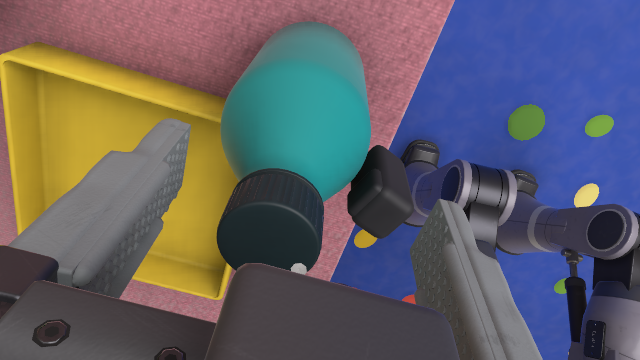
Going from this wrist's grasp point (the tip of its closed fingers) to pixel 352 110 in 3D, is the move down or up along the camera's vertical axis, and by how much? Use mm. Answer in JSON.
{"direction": "up", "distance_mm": 33}

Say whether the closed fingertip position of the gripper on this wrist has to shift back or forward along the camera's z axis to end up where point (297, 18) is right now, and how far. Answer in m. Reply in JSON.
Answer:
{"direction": "forward", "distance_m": 0.088}

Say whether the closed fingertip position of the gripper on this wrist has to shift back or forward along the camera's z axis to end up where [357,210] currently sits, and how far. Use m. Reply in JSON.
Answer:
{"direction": "forward", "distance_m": 0.033}

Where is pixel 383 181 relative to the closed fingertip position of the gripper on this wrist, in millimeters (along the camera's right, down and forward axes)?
(34, -4, 31)

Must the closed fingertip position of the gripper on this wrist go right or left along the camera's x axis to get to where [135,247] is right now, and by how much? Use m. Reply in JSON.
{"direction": "left", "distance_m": 0.049}

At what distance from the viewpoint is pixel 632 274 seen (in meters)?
0.734

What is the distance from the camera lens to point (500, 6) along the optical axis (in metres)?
0.951

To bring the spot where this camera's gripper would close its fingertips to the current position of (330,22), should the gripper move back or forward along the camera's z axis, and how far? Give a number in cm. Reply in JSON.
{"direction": "forward", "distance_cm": 8.8}

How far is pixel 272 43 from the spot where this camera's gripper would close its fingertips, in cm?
9.5

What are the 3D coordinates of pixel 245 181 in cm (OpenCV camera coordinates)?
(-2.4, 0.0, 13.0)

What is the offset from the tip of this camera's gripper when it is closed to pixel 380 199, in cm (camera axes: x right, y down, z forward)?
(3.2, 0.4, 2.7)

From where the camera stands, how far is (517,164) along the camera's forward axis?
1.160m

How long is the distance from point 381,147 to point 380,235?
0.164ft

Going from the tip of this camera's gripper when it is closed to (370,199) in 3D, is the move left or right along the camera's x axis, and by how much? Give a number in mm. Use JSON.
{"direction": "right", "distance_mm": 27}

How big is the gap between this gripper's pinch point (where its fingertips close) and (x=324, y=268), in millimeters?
205

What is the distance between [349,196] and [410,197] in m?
0.029

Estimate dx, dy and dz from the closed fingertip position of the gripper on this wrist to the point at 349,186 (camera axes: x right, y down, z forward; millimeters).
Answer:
(26, 0, 148)

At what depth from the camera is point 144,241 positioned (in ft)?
0.407

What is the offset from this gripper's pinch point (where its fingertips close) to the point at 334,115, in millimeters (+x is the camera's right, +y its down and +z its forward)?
(10, -30, 3)

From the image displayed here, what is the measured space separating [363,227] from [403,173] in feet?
0.126
